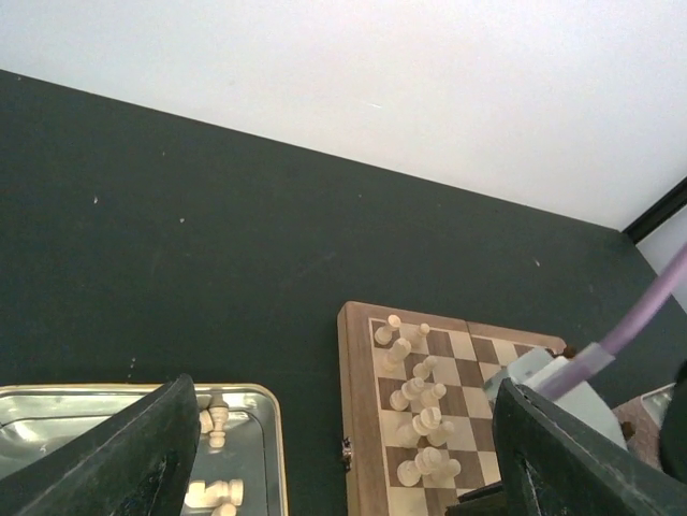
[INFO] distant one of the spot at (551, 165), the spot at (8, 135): The spot at (551, 165)
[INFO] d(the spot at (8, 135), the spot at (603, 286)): 832mm
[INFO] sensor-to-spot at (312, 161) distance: 611mm
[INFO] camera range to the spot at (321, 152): 674mm
